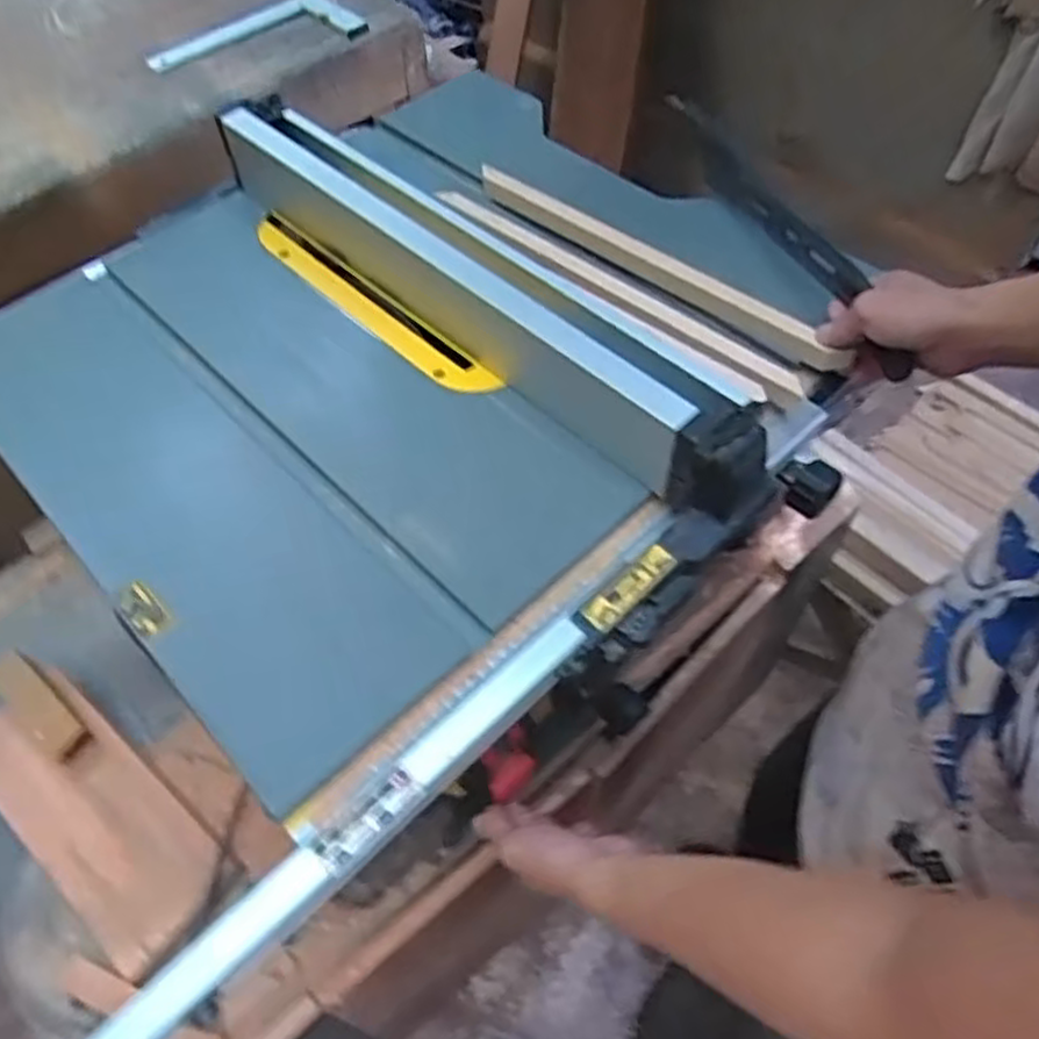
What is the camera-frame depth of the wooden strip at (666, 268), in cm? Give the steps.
Edge pixels: (481, 169), (846, 368)
Real size across the line of sight ~ 38.0 cm
Size in the image = sqrt((846 - 481)**2 + (368 - 169)**2) = 416 px
Focal length ~ 830 px
Distance = focal length * real size / size in the image = 830 * 38.0 / 416 = 75.8 cm
